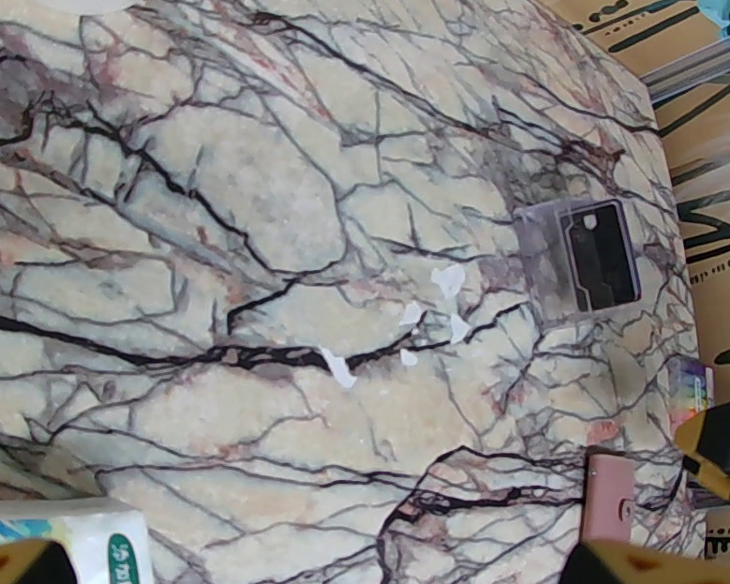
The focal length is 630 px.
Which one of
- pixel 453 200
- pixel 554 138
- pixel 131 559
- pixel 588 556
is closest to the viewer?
pixel 588 556

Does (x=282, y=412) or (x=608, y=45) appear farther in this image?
(x=608, y=45)

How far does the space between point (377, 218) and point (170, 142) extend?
149mm

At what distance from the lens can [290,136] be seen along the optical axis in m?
0.385

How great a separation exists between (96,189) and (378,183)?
0.196 metres

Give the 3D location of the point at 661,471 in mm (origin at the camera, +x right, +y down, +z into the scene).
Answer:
(337, 203, 625)

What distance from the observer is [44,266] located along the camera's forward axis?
0.888ft

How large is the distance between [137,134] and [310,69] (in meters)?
0.142

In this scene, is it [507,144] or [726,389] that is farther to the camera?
[726,389]

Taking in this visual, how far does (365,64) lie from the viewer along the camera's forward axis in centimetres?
44.5

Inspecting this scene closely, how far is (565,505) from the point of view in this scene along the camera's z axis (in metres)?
0.494

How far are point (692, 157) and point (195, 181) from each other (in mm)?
801

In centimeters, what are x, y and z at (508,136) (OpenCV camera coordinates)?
(13.1, -13.9, 54.6)

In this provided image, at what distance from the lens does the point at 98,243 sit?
0.292m

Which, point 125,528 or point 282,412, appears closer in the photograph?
point 125,528

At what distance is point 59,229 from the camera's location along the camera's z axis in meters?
0.279

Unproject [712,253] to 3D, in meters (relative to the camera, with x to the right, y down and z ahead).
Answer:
(0.514, -0.052, 0.810)

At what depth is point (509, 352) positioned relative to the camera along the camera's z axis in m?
0.479

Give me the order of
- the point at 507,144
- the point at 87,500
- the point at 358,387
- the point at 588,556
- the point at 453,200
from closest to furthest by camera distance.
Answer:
the point at 588,556 < the point at 87,500 < the point at 358,387 < the point at 453,200 < the point at 507,144

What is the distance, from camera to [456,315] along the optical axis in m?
0.448

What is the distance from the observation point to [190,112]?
1.118 feet

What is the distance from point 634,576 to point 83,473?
25.7 cm

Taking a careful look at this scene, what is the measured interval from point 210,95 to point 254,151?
0.043 meters
